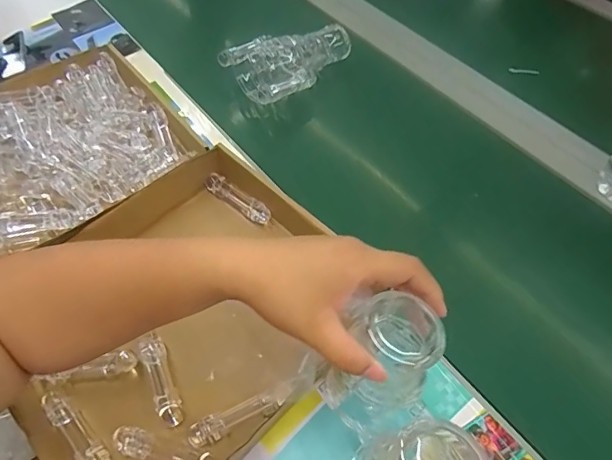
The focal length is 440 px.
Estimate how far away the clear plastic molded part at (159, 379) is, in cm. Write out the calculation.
Opposite edges: (145, 334), (176, 427)
Physical size ≈ 9.3 cm
Size in the image = √((176 - 145)² + (427 - 334)²) = 98 px
Depth = focal length · physical size / size in the image = 440 · 9.3 / 98 = 41.8 cm
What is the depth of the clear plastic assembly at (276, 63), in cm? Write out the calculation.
Opposite edges: (236, 81), (349, 38)
Physical size ≈ 18.0 cm
Size in the image = √((349 - 236)² + (81 - 38)²) = 121 px
Depth = focal length · physical size / size in the image = 440 · 18.0 / 121 = 65.5 cm
